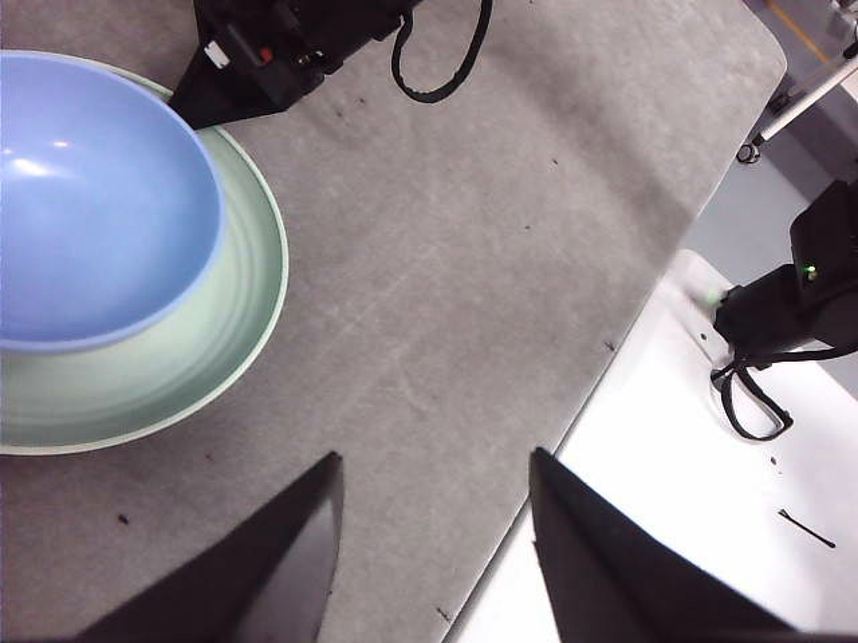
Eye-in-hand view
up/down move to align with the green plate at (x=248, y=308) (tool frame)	3.3cm down
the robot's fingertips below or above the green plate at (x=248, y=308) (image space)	below
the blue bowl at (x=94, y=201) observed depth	28.7cm
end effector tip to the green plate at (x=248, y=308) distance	22.0cm
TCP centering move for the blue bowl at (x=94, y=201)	16.3cm left, 2.4cm up
